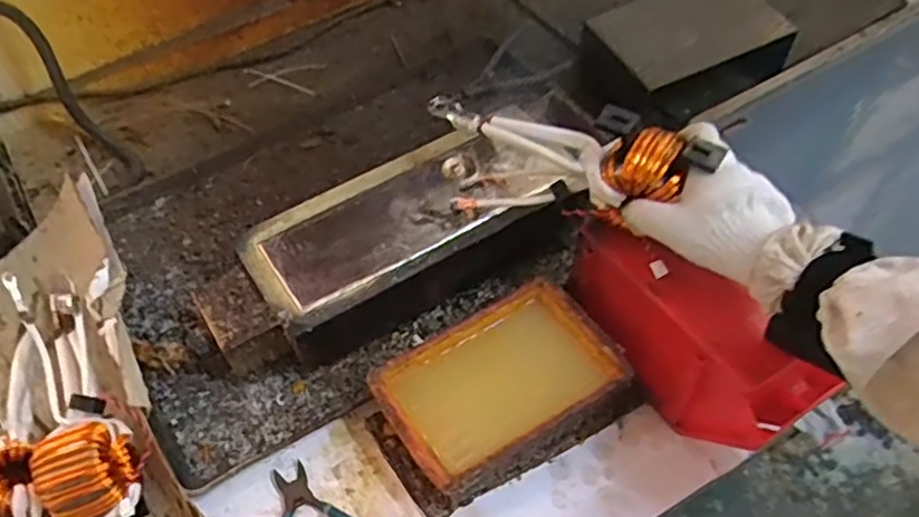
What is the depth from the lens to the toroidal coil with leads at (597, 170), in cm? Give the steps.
Opposite edges: (431, 114), (726, 144)
Actual span parallel to the image plane ≈ 26.0 cm
Apparent span = sqrt((726 - 431)^2 + (144 - 114)^2) = 297 px
Focal length ≈ 680 px
Distance = focal length * actual span / apparent span = 680 * 26.0 / 297 = 59.5 cm
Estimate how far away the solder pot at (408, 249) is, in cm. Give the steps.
Opposite edges: (212, 329), (526, 158)
Actual span parallel to the image plane ≈ 36.4 cm
Apparent span = sqrt((526 - 212)^2 + (329 - 158)^2) = 358 px
Distance = focal length * actual span / apparent span = 680 * 36.4 / 358 = 69.1 cm
